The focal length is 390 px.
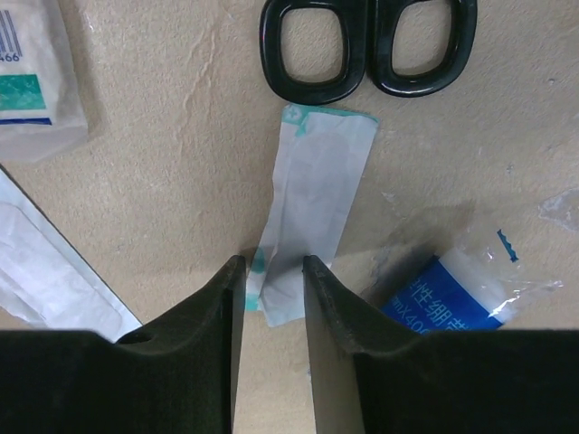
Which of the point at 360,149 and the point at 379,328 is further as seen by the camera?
the point at 360,149

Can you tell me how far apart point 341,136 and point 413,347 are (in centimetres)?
9.5

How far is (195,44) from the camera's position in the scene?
0.368ft

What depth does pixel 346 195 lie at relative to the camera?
0.466 ft

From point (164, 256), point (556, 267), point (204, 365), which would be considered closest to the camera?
point (204, 365)

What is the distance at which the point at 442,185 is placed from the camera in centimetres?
14.7

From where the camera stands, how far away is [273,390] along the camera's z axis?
193 millimetres

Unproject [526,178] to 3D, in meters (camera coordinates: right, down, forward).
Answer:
(0.089, -0.014, 0.149)

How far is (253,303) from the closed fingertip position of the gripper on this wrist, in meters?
0.02

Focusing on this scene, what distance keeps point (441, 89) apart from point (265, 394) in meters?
0.16

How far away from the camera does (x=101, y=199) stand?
132 mm

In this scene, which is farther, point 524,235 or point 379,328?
point 524,235

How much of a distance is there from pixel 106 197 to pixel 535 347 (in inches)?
5.11

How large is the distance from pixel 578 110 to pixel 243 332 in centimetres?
15.2

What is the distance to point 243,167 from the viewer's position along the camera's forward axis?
0.13m

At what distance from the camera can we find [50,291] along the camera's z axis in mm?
143

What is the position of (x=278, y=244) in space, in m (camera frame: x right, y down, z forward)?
(-0.004, 0.011, 0.150)

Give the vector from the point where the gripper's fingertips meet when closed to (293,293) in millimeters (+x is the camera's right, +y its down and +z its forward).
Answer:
(7, 14, 13)

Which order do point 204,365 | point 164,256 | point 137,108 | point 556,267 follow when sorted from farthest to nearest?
point 556,267, point 164,256, point 137,108, point 204,365

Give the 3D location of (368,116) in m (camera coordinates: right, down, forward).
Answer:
(0.025, -0.032, 0.126)

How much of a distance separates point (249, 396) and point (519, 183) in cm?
15.4

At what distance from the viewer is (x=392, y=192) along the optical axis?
0.14 m

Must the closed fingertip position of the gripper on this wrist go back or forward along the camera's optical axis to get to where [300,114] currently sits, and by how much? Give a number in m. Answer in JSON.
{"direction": "back", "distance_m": 0.026}

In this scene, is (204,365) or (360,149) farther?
(360,149)

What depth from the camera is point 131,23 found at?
107 millimetres

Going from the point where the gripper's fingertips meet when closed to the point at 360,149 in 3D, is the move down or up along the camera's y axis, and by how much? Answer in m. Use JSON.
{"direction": "up", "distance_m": 0.040}

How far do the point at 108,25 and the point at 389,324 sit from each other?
106 mm
